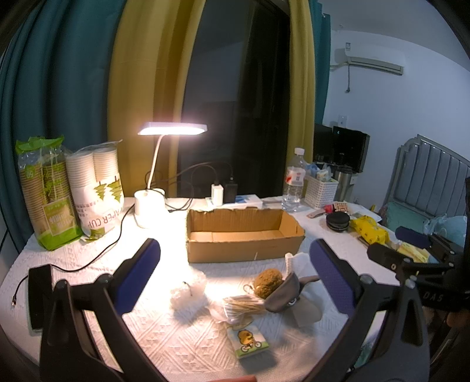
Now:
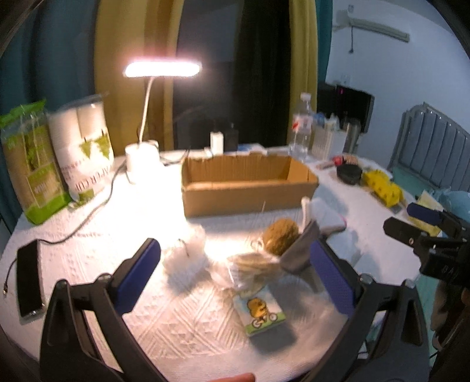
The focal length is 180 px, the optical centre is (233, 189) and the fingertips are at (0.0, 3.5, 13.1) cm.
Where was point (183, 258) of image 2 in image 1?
[187, 298]
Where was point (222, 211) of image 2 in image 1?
[221, 259]
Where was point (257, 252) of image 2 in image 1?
[248, 295]
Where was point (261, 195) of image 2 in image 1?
[254, 247]
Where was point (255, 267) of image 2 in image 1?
[245, 307]
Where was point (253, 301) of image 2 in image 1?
[243, 332]
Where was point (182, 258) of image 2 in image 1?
[187, 297]
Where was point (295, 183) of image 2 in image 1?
[284, 236]
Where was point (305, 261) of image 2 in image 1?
[285, 303]
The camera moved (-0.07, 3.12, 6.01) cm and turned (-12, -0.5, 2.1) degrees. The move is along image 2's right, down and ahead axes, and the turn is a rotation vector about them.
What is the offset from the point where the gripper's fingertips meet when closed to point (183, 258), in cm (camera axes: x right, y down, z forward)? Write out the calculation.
In image 1: (187, 298)
Lens distortion: too large to triangulate
Depth by eye ≈ 21.5 cm
Right of the camera ≈ -6.6 cm
Down from the camera ≈ 8.9 cm
From the fingertips = (right, down, depth) - fingertips = (-6.6, 8.9, 21.5) - (0.0, 3.5, 13.1) = (-6.6, 5.4, 8.4) cm
Between the fingers? no
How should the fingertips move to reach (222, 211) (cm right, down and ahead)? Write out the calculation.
In image 1: (221, 259)
Lens distortion: small
Without the rotation = (221, 259) rotated by (12, 0.5, -2.1) degrees = (225, 219)
Shift in y = 219 - 211 = 8 px, too small to triangulate
Depth by eye ≈ 32.1 cm
Right of the camera = (x - centre x) · depth / focal length = (222 - 233) · 32.1 / 180 = -2.0 cm
Down from the camera = (y - centre y) · depth / focal length = (211 - 189) · 32.1 / 180 = 3.9 cm
From the fingertips = (right, down, depth) - fingertips = (-2.0, 3.9, 32.1) - (0.0, 3.5, 13.1) = (-2.0, 0.4, 19.0) cm
Between the fingers? no
